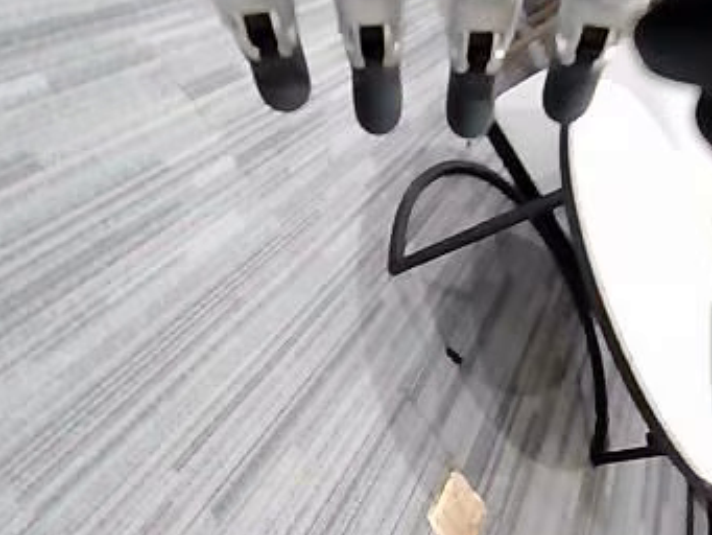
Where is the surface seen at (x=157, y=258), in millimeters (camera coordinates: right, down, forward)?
(-209, -10, 715)

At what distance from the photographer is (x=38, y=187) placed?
65.9 cm

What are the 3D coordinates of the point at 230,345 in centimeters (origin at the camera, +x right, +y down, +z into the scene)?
(-13.8, 8.8, 73.8)

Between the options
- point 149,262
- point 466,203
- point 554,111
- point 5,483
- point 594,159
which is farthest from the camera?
point 466,203

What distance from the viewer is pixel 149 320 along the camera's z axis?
685 millimetres

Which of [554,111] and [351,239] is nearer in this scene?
[554,111]

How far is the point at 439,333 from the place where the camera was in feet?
3.256

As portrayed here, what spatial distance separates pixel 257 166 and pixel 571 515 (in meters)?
0.797

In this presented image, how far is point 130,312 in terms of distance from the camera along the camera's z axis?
26.55 inches

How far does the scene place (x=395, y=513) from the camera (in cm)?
80.9

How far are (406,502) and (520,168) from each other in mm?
787

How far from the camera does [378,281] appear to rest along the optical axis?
0.935 metres

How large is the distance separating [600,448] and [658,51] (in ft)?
4.251

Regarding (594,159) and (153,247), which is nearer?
(153,247)

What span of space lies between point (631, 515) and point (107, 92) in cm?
119.9

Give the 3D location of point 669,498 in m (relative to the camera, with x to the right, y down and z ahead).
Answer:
(0.730, 0.540, 1.387)

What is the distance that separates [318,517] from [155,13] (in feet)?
2.097

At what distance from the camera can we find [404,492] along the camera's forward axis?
0.833 metres

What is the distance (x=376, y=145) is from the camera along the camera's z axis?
1.048 m

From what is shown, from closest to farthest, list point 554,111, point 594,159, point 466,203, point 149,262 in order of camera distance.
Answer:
1. point 554,111
2. point 149,262
3. point 594,159
4. point 466,203

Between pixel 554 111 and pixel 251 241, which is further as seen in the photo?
pixel 251 241

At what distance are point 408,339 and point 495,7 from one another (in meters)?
0.825

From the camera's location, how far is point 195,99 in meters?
0.825
